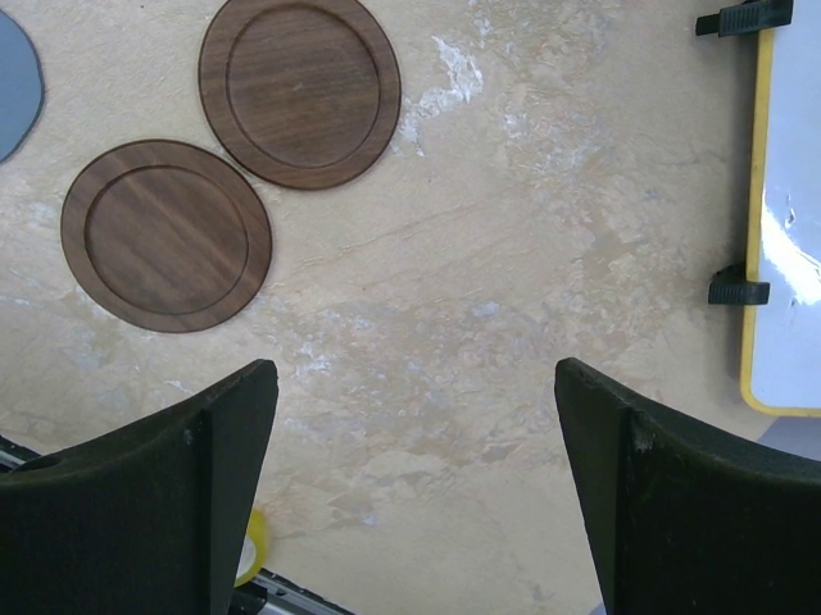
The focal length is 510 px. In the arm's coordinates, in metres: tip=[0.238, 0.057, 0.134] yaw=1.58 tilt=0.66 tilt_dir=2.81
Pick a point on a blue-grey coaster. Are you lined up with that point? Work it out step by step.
Blue-grey coaster: pixel (21, 77)
Going straight down, the gripper lands at: (357, 280)
Gap right in the image ≈ -0.136 m
Gap up in the image ≈ 0.093 m
Image right, in the arm's axes = (cos(yaw), sin(yaw)) = (cos(1.58), sin(1.58)) = (-0.009, 1.000)
Image up, in the arm's axes = (-sin(yaw), cos(yaw)) = (-1.000, -0.009)
Move = gap right · image right + gap up · image up = -0.136 · (-0.009, 1.000) + 0.093 · (-1.000, -0.009) = (-0.092, -0.137) m
Goal = tip + move = (0.238, 0.057) + (-0.092, -0.137) = (0.146, -0.080) m
Distance to move = √((-0.092)² + (-0.137)²) = 0.165 m
Lined up (within 0.02 m)? 0.165 ≥ 0.02, so no
